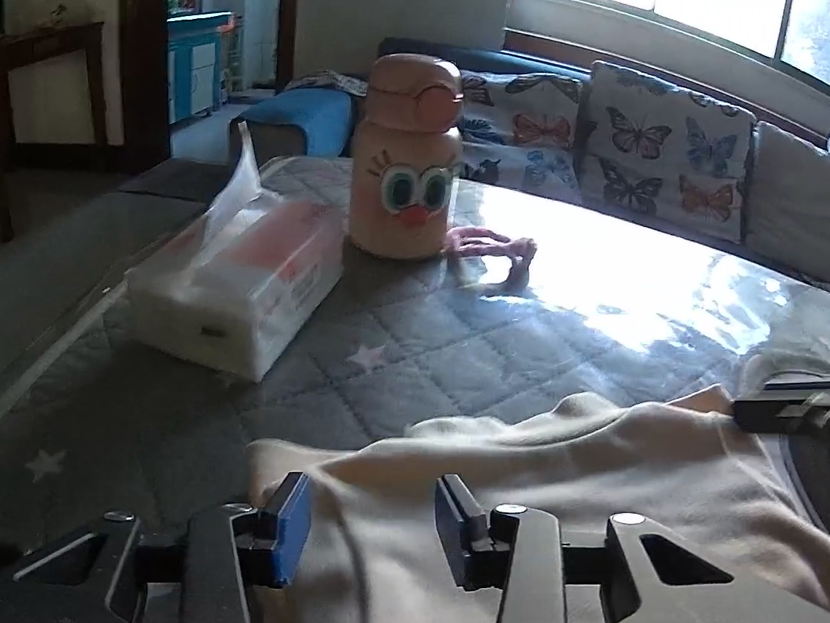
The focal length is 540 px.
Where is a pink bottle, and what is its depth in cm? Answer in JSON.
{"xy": [407, 144], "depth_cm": 35.3}
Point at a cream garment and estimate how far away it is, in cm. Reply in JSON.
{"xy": [589, 459], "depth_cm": 23.6}
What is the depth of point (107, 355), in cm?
29.3
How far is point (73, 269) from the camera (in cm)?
168.9
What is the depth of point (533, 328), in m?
0.36
